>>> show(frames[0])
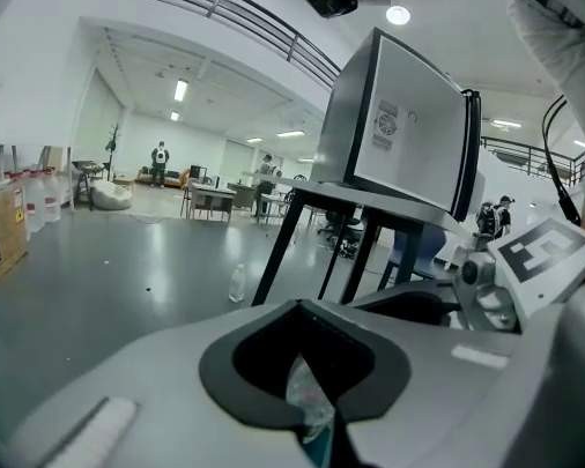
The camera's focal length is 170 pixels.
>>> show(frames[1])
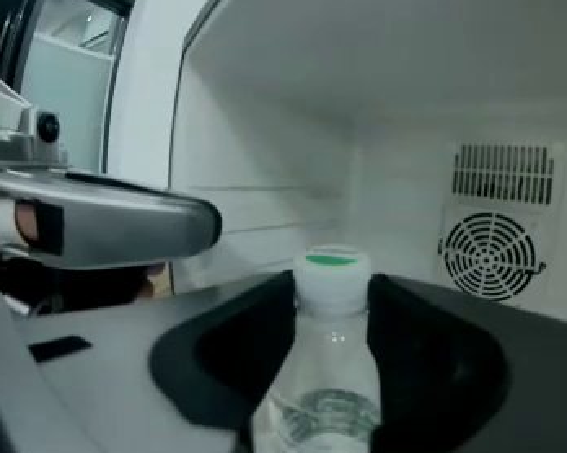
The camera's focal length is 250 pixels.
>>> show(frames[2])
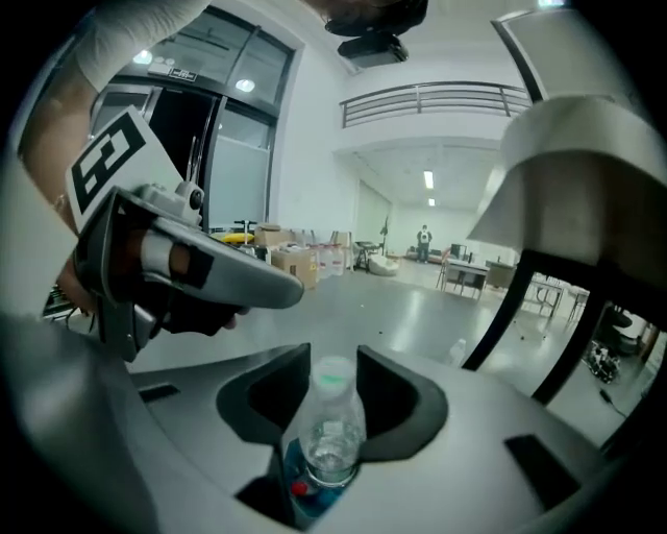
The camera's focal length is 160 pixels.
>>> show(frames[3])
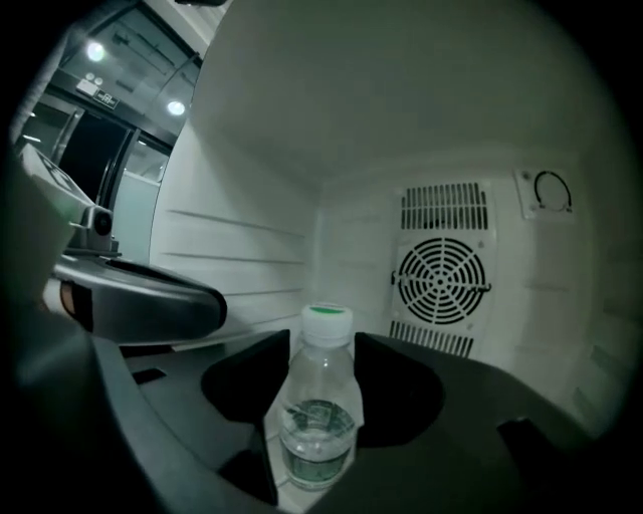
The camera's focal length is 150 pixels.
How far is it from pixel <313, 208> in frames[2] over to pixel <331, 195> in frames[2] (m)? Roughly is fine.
0.6 m.
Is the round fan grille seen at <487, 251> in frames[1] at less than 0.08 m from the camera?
No.
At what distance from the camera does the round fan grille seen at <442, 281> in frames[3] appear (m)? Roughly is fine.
0.1 m.
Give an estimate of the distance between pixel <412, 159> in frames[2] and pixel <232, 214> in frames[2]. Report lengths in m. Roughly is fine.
3.8 m.
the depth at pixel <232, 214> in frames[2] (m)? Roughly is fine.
1.9 m.
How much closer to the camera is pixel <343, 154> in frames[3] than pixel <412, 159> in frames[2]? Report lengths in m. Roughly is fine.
2.8 m.
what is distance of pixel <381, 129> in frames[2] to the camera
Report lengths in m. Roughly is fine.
2.2 m.
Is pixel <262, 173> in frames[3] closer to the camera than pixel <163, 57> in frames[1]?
Yes.
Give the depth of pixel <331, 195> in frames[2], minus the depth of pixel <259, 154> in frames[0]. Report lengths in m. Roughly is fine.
-2.5 m.
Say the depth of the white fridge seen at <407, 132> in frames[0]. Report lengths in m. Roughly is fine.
0.6 m.
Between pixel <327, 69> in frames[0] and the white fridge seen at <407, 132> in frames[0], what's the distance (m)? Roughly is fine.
3.8 m.
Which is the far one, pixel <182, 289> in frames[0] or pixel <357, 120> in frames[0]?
Pixel <182, 289> in frames[0].
